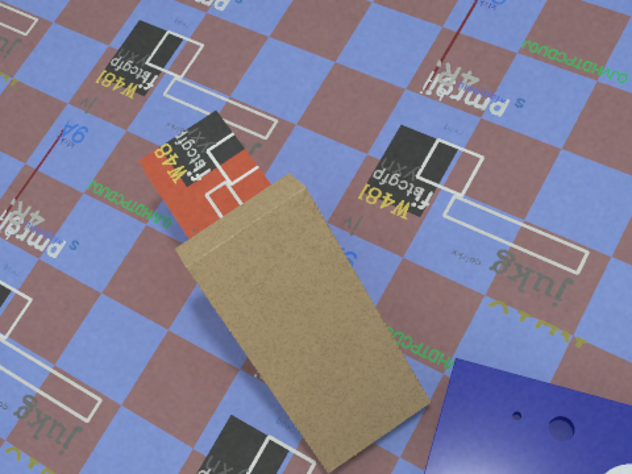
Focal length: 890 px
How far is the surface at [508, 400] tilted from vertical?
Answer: ~90 degrees.
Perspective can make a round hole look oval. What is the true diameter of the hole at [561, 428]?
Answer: ~1.3 cm.
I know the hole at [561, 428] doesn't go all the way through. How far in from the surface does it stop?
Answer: ~1.0 cm.
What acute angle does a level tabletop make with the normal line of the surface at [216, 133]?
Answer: ~90 degrees.
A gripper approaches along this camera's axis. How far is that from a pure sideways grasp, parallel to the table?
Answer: ~65 degrees.
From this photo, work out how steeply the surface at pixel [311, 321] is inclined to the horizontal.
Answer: ~51 degrees.
